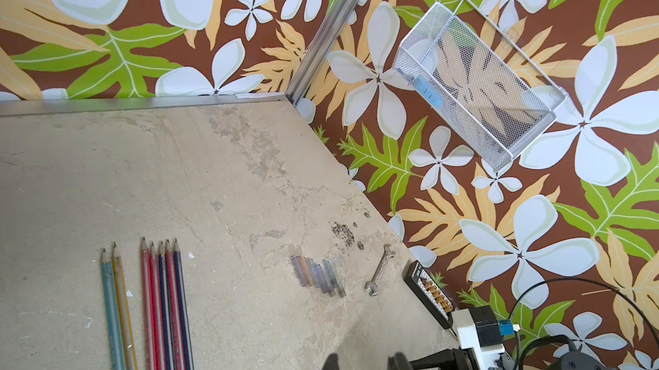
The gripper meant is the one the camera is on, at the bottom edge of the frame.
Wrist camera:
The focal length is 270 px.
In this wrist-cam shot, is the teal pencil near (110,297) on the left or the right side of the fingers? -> left
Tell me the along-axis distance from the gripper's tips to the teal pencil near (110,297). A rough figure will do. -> 15 centimetres
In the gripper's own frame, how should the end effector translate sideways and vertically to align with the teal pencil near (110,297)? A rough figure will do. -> 26 centimetres to the left, then 10 centimetres down
